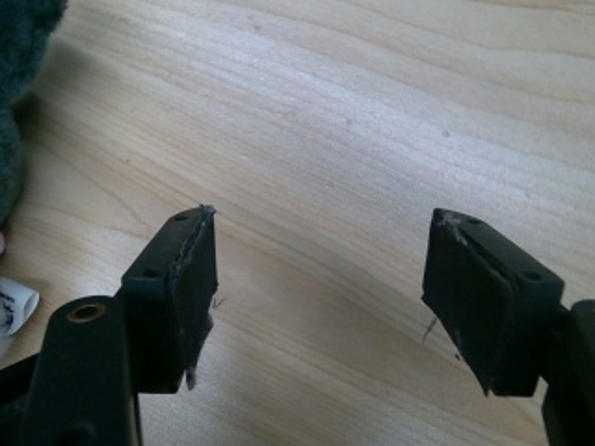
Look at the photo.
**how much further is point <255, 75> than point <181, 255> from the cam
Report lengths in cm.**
6.0cm

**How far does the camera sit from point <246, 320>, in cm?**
13.0cm

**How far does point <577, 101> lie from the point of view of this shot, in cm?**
14.1cm

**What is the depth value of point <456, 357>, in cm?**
13.1cm

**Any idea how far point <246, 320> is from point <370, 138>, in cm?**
7.3cm

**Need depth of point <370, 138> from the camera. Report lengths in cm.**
13.7cm

